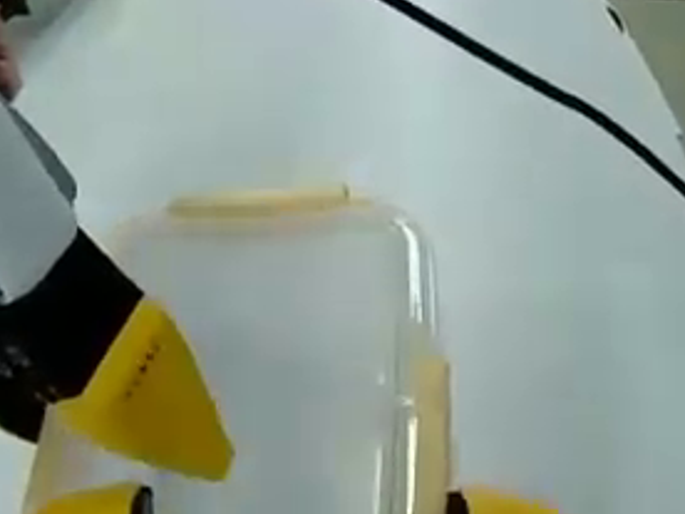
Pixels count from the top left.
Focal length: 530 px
Along the camera's viewing axis, the spot at (122,13) is 445 millimeters out.
A string stretched from the spot at (122,13) to the spot at (378,361) would measure 432 millimeters.
The distance from the camera to the spot at (102,405) is 81 millimeters.
The spot at (346,224) and the spot at (586,271) sit about 113 millimeters from each other.
From the lens, the spot at (21,455) is about 214 millimeters away.
From the camera's viewpoint, the closer of the spot at (279,261) and the spot at (378,361) is the spot at (378,361).
